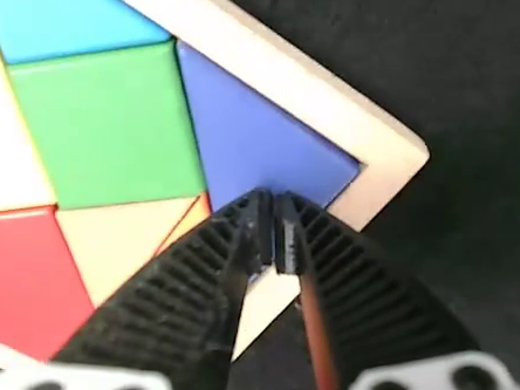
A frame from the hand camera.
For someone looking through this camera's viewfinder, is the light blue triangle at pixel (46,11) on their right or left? left
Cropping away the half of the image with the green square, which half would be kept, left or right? right
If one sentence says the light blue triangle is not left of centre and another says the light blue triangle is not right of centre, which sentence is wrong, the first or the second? the first
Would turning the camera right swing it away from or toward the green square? away from
